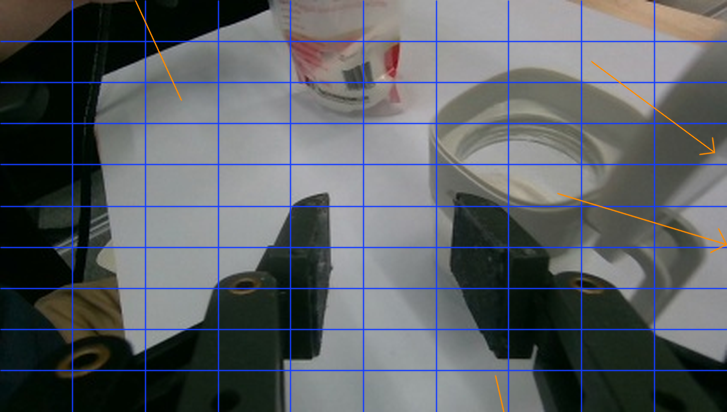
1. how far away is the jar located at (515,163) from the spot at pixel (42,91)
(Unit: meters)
They're about 0.399 m apart.
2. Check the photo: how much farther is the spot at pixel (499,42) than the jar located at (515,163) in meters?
Estimated 0.103 m.
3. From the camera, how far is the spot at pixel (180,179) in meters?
That's 0.328 m.
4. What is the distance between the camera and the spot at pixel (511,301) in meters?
0.074 m or so.
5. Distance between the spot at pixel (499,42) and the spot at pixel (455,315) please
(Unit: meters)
About 0.293 m, straight-line.
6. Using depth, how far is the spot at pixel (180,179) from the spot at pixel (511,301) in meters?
It's about 0.320 m.
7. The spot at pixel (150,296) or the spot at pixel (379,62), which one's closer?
The spot at pixel (150,296) is nearer the lens.
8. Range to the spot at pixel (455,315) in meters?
Depth: 0.210 m.
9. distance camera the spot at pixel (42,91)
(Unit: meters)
Approximately 0.321 m.
